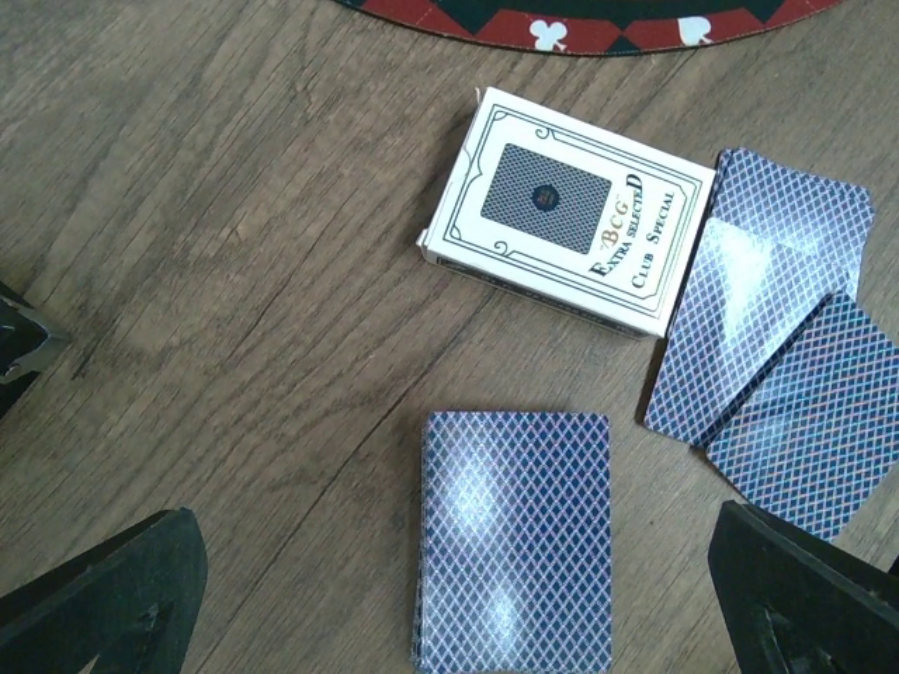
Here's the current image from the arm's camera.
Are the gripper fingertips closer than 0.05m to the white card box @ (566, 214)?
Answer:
no
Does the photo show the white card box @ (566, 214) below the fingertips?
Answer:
no
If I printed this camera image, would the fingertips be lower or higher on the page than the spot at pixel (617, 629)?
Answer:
higher
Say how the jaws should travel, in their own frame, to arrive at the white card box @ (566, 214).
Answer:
0.038m to the right, 0.031m up, 0.121m forward
